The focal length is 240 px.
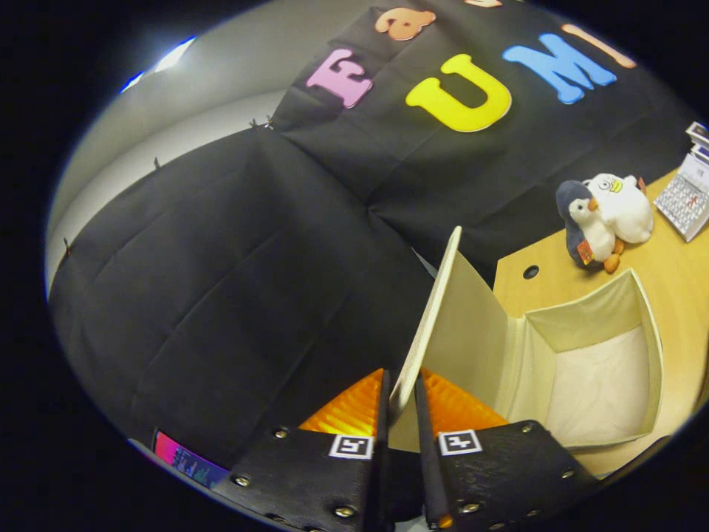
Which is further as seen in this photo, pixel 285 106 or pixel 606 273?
pixel 285 106

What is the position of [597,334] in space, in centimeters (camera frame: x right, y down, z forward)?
(36.1, 11.8, 21.1)

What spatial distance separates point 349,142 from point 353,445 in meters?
0.943

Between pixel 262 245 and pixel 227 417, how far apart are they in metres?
0.558

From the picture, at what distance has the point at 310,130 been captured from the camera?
2.682 feet

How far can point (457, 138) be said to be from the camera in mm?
615

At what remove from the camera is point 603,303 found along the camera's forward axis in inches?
7.39

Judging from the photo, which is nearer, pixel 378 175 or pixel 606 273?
pixel 606 273

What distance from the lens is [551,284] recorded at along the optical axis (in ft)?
1.493

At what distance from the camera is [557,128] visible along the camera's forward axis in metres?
0.404

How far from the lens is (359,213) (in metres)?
0.866

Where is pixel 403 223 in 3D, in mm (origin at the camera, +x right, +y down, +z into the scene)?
(187, -191, 916)

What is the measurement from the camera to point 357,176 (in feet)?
2.860

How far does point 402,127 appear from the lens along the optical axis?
0.674 meters

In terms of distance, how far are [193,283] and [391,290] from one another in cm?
62.2

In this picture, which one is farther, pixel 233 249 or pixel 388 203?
pixel 388 203

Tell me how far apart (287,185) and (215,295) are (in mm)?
467

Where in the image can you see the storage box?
(650, 355)
